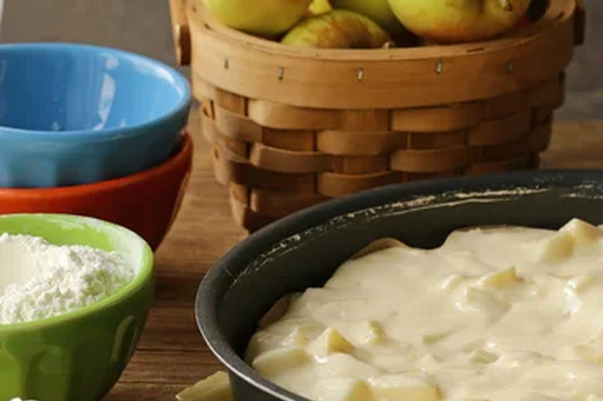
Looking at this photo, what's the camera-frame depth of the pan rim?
approx. 34.1 inches
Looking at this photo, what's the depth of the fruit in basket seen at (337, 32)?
approx. 35.4 inches
